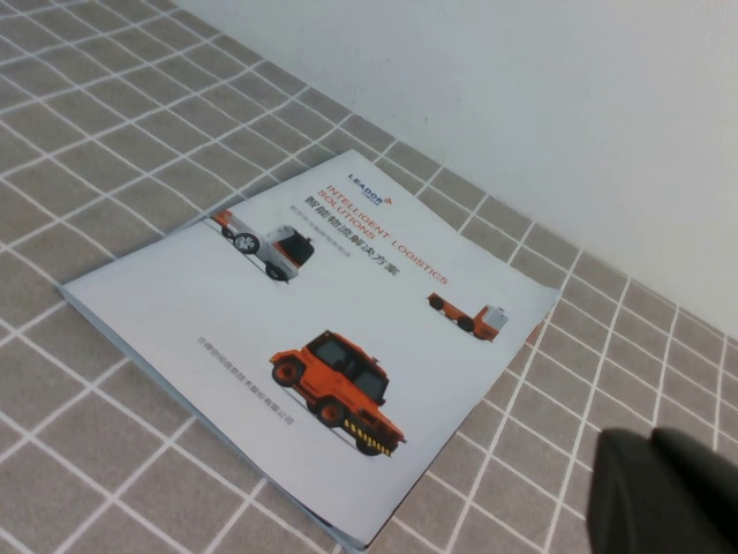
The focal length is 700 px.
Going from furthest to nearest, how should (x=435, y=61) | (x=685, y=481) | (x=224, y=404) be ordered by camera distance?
(x=435, y=61), (x=224, y=404), (x=685, y=481)

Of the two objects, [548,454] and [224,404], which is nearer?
[224,404]

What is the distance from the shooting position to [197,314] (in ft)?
1.286

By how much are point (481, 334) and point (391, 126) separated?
0.231 meters

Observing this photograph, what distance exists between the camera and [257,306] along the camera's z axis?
415 millimetres

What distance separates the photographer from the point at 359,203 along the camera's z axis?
53.1cm

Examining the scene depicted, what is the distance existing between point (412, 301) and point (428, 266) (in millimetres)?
46

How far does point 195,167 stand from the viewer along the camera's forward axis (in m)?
0.489

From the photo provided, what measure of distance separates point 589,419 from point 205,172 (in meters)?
0.311

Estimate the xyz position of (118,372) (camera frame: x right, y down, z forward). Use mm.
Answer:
(-125, 40, 354)

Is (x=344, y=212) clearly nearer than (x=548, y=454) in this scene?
No

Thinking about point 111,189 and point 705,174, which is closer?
point 111,189

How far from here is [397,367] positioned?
0.430m

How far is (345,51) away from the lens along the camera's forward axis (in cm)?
59.9

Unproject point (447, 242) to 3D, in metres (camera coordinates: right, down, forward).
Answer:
(0.063, -0.038, 0.545)

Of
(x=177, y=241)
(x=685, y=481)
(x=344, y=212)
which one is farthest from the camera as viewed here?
(x=344, y=212)

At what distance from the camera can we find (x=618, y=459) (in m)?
0.104

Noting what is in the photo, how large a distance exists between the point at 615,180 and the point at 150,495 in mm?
429

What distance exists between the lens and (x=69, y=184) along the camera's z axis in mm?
431

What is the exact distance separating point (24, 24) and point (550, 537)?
0.503 meters

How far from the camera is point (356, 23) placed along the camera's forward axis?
58.0cm

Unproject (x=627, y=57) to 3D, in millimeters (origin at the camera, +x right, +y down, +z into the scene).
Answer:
(187, -168, 506)

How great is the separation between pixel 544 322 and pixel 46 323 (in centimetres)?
33.9
